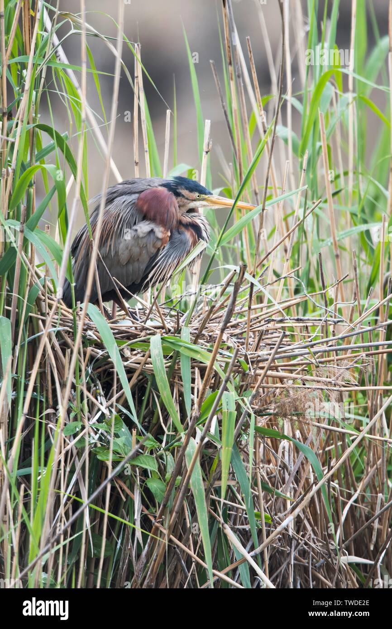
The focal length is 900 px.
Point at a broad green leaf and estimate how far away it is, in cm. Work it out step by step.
Location: (200, 505)
Edge pixels: (190, 440), (212, 585)
Apparent span = √((212 - 190)² + (585 - 440)²) = 147 px
Actual span ≈ 32.0 cm
Depth = focal length × actual span / apparent span = 900 × 32.0 / 147 = 195.9 cm
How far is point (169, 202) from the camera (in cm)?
266.8
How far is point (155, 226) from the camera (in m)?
2.659
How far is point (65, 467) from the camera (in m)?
2.062
